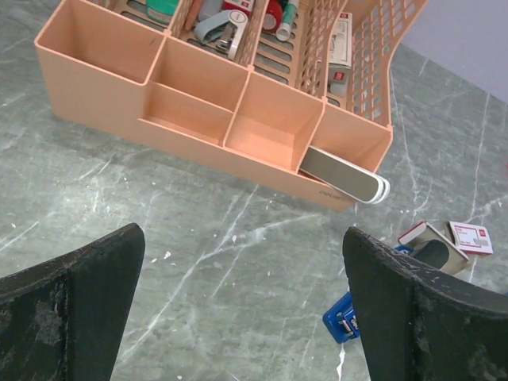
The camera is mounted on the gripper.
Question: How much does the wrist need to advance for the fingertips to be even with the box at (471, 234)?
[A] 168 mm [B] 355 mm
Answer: A

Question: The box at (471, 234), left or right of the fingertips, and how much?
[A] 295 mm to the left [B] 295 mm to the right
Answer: B

